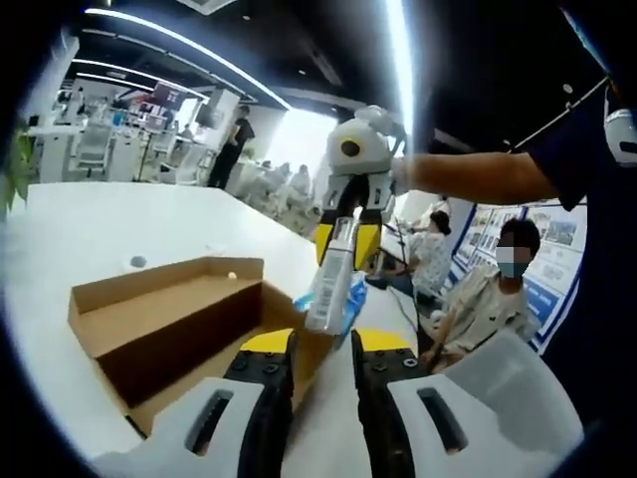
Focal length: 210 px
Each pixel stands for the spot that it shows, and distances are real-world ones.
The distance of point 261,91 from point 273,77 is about 1.08 meters.
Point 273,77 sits 3.52 meters from the camera.
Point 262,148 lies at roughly 4.90 meters from the camera.
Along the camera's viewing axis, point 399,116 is 3.54 meters out.
